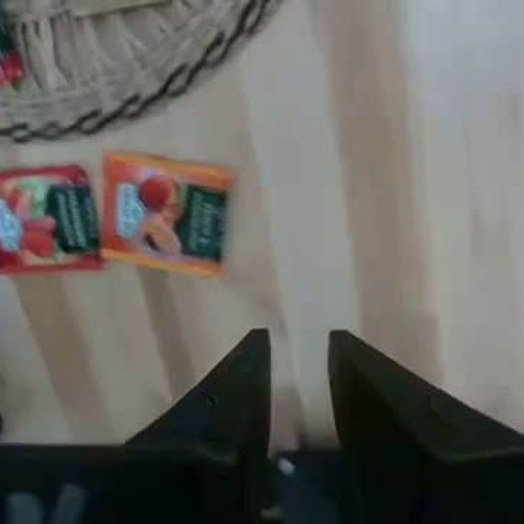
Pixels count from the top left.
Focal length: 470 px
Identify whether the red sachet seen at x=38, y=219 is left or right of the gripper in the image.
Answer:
left
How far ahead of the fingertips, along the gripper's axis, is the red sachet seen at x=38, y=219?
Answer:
approx. 179 mm
